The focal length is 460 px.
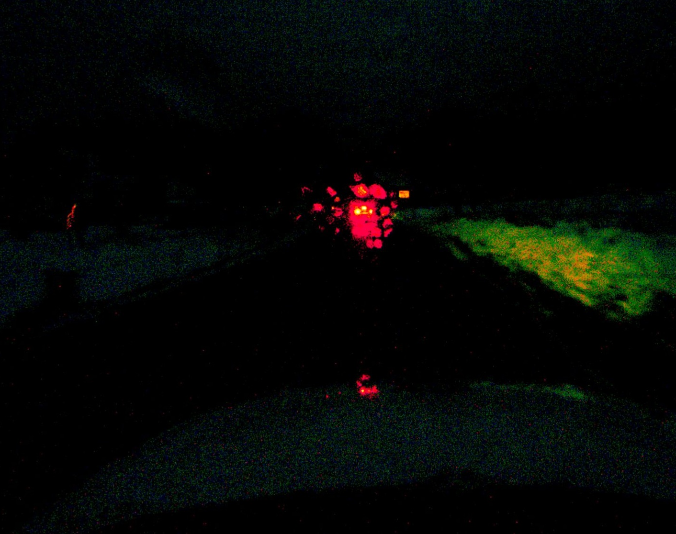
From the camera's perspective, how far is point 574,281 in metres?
6.58

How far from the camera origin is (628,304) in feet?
16.0

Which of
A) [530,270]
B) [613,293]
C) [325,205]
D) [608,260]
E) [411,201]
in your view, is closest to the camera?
[613,293]

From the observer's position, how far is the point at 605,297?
5428 mm

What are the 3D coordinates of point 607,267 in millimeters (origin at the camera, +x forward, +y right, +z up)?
(6282, 3906, -55)

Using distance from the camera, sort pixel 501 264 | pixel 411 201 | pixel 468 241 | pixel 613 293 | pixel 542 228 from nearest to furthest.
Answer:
1. pixel 613 293
2. pixel 501 264
3. pixel 542 228
4. pixel 468 241
5. pixel 411 201

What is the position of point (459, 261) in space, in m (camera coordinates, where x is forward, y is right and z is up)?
(12.49, 3.30, 0.10)

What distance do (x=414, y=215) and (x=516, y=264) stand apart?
3121 cm

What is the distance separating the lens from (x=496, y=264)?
1048cm

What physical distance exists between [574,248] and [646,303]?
11.9 ft

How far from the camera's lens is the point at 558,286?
686 cm

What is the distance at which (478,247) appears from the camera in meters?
13.7

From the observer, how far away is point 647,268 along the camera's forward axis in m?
5.55

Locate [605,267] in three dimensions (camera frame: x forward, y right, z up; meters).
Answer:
(6.39, 3.93, -0.06)

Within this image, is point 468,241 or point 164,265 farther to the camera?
point 164,265

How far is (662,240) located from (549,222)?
5561mm

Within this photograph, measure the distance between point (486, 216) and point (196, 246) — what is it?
27.8m

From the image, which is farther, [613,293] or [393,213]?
[393,213]

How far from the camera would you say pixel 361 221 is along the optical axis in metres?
44.4

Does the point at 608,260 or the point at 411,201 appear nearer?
the point at 608,260

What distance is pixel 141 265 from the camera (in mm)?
31480

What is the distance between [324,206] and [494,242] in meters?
52.8

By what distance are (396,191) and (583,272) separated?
34.1m
